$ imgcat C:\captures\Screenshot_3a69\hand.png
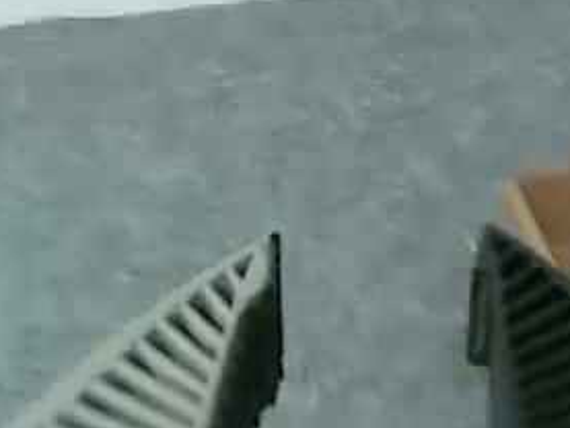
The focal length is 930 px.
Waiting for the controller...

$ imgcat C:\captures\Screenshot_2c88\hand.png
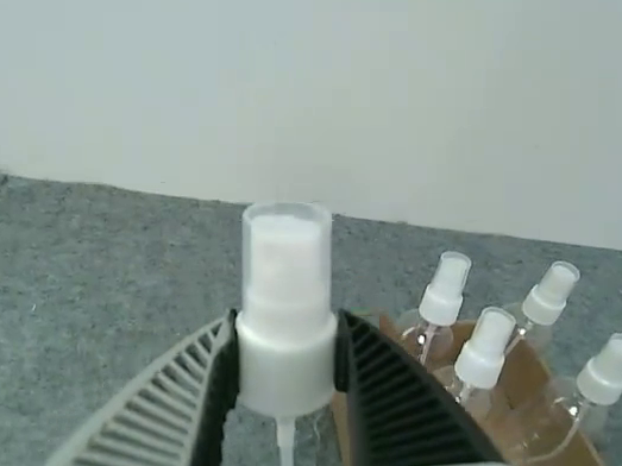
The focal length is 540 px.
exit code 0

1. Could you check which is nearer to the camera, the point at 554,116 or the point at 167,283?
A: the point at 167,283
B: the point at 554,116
A: the point at 167,283
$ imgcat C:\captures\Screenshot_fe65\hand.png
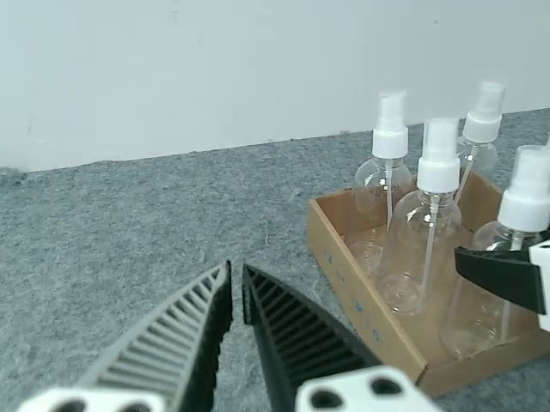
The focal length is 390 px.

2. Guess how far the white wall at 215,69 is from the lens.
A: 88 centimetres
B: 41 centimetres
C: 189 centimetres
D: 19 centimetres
B: 41 centimetres
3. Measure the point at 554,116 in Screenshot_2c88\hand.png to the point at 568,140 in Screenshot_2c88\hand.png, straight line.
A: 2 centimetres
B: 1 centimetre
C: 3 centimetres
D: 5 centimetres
C: 3 centimetres
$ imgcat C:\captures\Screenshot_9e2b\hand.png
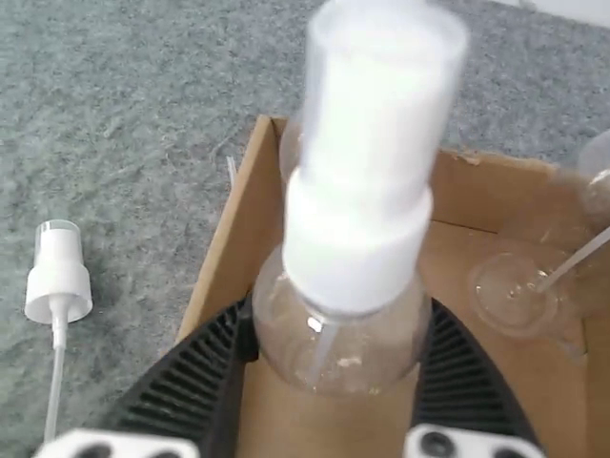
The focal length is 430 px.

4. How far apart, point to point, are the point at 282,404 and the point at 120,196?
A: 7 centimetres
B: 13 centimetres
B: 13 centimetres
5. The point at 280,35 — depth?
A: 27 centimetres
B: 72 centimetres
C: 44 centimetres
A: 27 centimetres
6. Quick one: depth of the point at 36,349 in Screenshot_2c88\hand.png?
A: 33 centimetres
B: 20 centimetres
A: 33 centimetres
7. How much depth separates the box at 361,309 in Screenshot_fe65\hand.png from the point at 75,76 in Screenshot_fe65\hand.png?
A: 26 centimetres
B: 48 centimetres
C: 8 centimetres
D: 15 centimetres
D: 15 centimetres
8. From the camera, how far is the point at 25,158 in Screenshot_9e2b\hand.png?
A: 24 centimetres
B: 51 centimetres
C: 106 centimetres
A: 24 centimetres
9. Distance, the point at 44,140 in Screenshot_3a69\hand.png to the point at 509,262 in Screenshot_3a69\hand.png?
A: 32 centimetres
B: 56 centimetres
A: 32 centimetres
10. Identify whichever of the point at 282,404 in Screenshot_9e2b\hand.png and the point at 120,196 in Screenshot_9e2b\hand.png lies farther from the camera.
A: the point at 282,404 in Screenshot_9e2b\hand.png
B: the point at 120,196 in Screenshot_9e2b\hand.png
B: the point at 120,196 in Screenshot_9e2b\hand.png
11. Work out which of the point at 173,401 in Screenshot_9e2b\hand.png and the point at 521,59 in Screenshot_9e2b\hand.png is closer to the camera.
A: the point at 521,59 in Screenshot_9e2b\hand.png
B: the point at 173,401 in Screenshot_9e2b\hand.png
B: the point at 173,401 in Screenshot_9e2b\hand.png
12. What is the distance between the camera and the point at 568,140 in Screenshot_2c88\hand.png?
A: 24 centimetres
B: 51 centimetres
B: 51 centimetres
